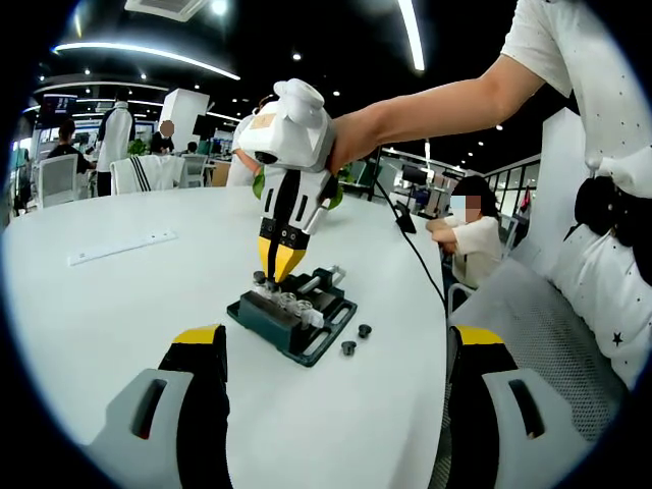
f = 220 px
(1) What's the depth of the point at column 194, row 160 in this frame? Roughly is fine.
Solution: About 2.4 meters
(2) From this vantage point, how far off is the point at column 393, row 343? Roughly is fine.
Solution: About 0.3 meters
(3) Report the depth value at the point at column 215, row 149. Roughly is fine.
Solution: About 4.7 meters
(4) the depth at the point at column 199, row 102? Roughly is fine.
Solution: About 4.2 meters
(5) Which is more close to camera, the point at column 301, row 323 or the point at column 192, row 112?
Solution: The point at column 301, row 323
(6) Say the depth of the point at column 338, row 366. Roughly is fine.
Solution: About 0.2 meters
